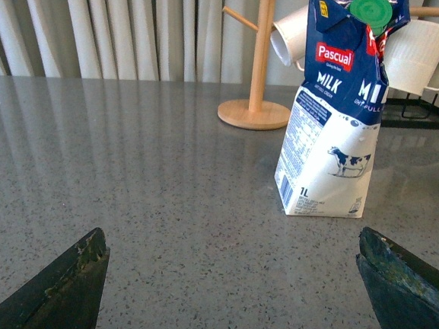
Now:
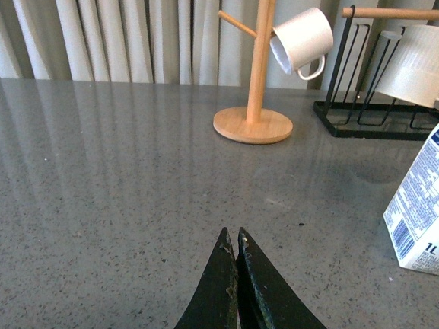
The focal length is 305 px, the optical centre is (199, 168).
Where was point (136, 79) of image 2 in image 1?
[143, 77]
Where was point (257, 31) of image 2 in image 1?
[259, 25]
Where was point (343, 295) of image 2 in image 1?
[341, 246]
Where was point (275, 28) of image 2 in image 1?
[276, 23]
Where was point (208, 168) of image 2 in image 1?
[215, 149]
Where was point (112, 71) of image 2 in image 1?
[120, 69]
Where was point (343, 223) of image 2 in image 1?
hidden
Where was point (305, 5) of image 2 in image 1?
[302, 6]
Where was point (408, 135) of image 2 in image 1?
[401, 123]
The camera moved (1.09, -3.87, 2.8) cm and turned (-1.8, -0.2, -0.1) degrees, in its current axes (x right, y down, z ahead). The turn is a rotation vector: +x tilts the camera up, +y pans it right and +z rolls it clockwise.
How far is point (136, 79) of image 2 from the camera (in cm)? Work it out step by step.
Match in image 1: (143, 77)
Lens distortion: small
With the camera's turn undone = (143, 77) rotated by (1.8, 0.2, 0.1) degrees = (144, 66)
Parallax in y = 66 - 79 = -13 px
Pixels from centre = 66 - 168 = -102 px
Depth = (focal length * move down - pixels from centre * move ahead) / parallax = (305 * (-3.87) - (-102) * 2.8) / (-13) = (-1180.35 - (-285.6)) / (-13) = -894.75 / (-13) = 68.8 cm
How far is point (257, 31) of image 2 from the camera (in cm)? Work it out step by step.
Match in image 1: (259, 25)
Lens distortion: small
With the camera's turn undone = (259, 25) rotated by (1.8, 0.2, 0.1) degrees = (261, 13)
Parallax in y = 13 - 31 = -18 px
Pixels from centre = 13 - 168 = -155 px
Depth = (focal length * move down - pixels from centre * move ahead) / parallax = (305 * (-3.87) - (-155) * 2.8) / (-18) = (-1180.35 - (-434)) / (-18) = -746.35 / (-18) = 41.5 cm
